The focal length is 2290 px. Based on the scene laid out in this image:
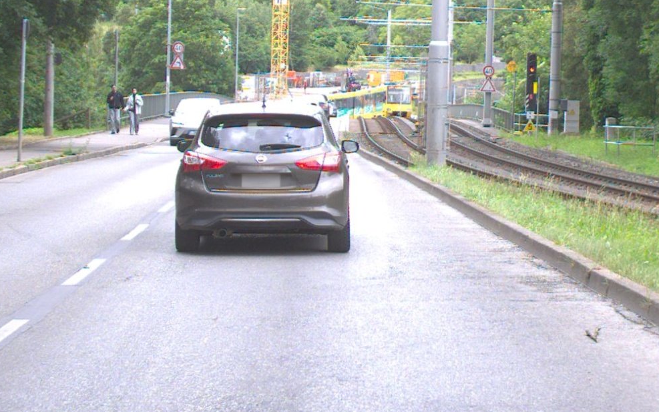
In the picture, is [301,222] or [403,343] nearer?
[403,343]

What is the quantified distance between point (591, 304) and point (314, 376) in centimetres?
527

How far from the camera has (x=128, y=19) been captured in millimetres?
61953

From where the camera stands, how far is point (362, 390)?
12685mm

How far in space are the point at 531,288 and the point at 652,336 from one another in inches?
163

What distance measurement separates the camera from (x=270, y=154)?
2205 cm

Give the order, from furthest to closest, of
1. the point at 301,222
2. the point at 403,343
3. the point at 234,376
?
the point at 301,222 → the point at 403,343 → the point at 234,376

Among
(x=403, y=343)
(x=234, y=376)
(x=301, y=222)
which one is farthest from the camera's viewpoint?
(x=301, y=222)

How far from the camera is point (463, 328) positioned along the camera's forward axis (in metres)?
16.3

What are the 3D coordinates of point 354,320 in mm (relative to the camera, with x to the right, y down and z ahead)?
(182, 828, 16650)

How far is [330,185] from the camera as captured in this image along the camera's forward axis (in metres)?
22.0

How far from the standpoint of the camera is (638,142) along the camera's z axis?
76696mm

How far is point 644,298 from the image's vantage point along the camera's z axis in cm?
1754

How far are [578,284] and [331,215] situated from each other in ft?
9.32

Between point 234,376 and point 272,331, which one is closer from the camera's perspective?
point 234,376

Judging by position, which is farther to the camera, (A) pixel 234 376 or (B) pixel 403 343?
(B) pixel 403 343

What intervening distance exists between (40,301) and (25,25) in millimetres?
40231

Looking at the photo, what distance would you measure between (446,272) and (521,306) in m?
3.57

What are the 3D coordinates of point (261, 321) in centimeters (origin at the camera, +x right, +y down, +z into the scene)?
(-49, 83, 1653)

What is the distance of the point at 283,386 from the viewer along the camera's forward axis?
12.7 meters

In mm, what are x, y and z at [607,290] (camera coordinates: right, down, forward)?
(2323, 698, 19139)

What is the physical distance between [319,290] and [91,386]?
671 cm

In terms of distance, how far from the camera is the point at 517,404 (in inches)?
478
